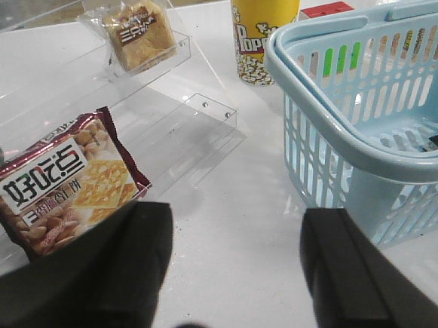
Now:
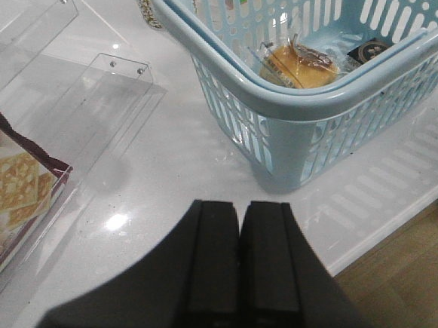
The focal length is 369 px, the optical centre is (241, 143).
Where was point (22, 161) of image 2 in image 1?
[116, 167]
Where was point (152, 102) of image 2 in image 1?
[232, 145]
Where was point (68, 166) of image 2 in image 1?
[149, 183]
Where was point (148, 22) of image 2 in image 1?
[241, 76]
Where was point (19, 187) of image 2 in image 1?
[108, 189]
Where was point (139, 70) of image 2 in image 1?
[227, 114]
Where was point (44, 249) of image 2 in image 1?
hidden
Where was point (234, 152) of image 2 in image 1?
[299, 206]
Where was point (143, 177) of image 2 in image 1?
[211, 209]
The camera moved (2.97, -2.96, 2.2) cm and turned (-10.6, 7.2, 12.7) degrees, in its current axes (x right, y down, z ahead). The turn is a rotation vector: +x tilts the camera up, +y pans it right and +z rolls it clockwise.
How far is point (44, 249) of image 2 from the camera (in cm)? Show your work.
In image 1: hidden, so can't triangulate
Depth ≈ 39.0 cm
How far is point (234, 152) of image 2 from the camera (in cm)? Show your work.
In image 1: (299, 206)
Lens distortion: small
Without the rotation = (299, 206) rotated by (10.6, -7.2, -12.7) degrees = (257, 128)
Disparity in y = 128 - 152 = -24 px
Pixels from centre = 128 - 143 = -15 px
Depth = (focal length · move down - pixels from centre · move ahead) / disparity = (369 · (-2.96) - (-15) · 2.2) / (-24) = (-1092.24 - (-33)) / (-24) = -1059.24 / (-24) = 44.1 cm
